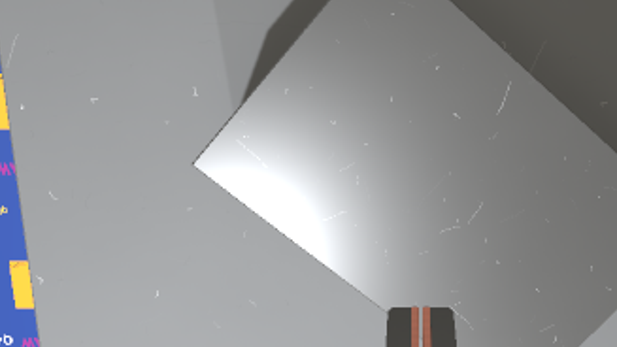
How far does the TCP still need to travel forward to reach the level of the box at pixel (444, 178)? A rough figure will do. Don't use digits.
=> Twelve centimetres
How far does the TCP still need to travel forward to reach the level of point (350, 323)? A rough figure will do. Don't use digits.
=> Sixteen centimetres
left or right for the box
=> Right
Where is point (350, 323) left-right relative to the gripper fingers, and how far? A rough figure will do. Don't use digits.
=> Left by four centimetres
